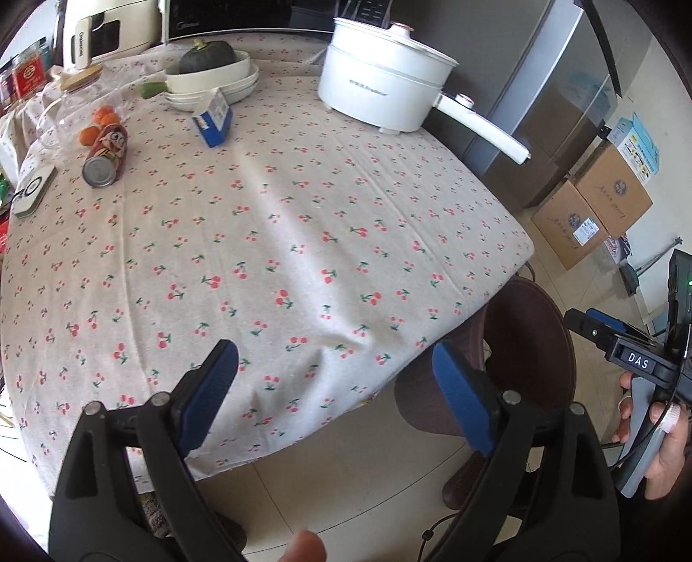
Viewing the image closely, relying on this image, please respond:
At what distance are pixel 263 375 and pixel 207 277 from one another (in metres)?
0.10

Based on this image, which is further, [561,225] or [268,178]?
[561,225]

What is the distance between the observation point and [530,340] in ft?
1.27

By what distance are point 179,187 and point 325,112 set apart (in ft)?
0.95

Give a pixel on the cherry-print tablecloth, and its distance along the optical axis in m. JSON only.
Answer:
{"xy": [281, 208], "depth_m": 0.258}

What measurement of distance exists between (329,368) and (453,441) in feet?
1.62

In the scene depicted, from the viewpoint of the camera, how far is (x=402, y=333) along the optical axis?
0.21 m

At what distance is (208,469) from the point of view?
0.550 feet

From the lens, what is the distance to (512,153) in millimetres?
381

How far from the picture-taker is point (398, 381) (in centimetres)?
50.0

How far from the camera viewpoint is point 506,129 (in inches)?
16.48

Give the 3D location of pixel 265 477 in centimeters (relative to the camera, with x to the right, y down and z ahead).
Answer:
(-12.6, 37.2, 36.5)

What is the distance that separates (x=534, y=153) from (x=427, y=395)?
0.70m

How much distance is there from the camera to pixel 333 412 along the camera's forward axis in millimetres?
211

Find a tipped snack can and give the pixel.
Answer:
[106,156]

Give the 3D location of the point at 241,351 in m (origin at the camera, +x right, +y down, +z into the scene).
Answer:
(-0.072, 0.061, 0.191)

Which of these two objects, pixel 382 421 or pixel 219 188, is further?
pixel 382 421

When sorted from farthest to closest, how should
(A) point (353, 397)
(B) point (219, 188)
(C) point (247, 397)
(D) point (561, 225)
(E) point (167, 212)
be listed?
(D) point (561, 225), (B) point (219, 188), (E) point (167, 212), (A) point (353, 397), (C) point (247, 397)

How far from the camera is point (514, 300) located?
378 millimetres

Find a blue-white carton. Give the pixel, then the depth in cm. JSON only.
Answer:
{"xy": [212, 117], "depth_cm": 26.8}

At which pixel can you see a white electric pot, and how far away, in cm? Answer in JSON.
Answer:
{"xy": [385, 91], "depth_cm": 34.2}

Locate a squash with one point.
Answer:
(207, 58)
